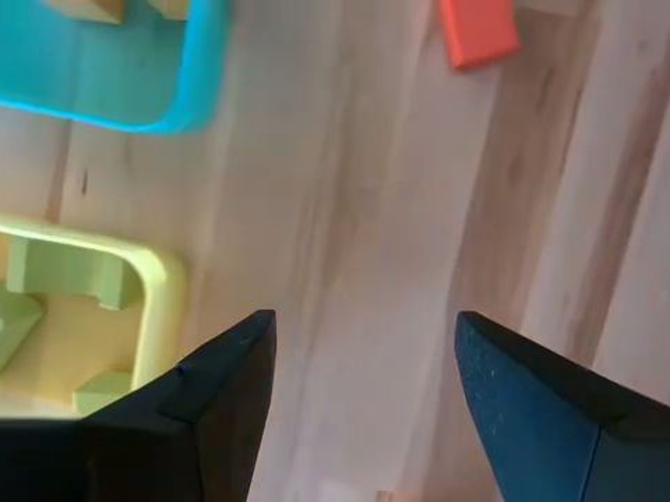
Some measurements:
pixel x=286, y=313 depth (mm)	247
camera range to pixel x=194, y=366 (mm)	74
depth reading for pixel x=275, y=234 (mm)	245
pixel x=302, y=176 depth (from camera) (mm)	242
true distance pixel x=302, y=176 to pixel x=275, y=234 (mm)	35
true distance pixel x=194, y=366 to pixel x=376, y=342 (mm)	180
